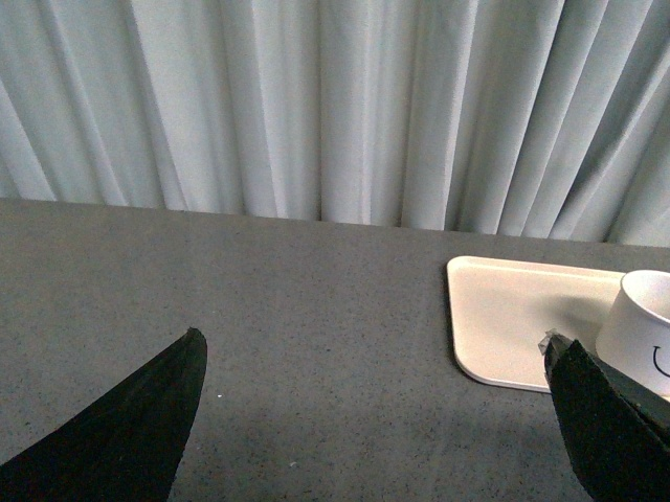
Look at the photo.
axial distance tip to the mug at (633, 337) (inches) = 7.4
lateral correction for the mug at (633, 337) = right
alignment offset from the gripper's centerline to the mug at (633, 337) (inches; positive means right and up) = (9.5, -6.4)
